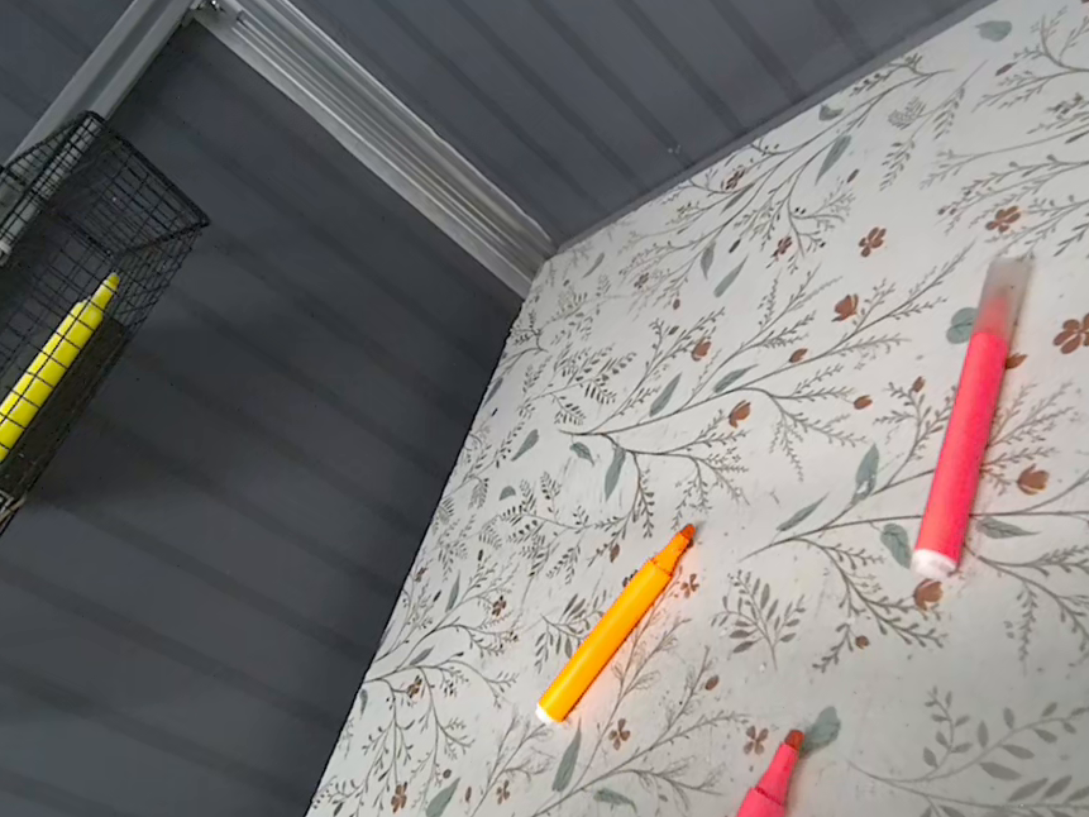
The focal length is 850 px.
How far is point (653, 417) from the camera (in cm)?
52.7
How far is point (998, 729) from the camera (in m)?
0.27
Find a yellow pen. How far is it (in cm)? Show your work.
Pixel: (650, 582)
Endpoints: (544, 718), (692, 526)
Size in the image = √((692 - 544)² + (718 - 526)²) = 242 px
Actual size ≈ 12.0 cm
Distance = focal length · actual size / size in the image = 850 · 12.0 / 242 = 42.1 cm
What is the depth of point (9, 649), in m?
0.57
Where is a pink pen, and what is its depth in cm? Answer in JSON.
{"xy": [936, 555], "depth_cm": 31.0}
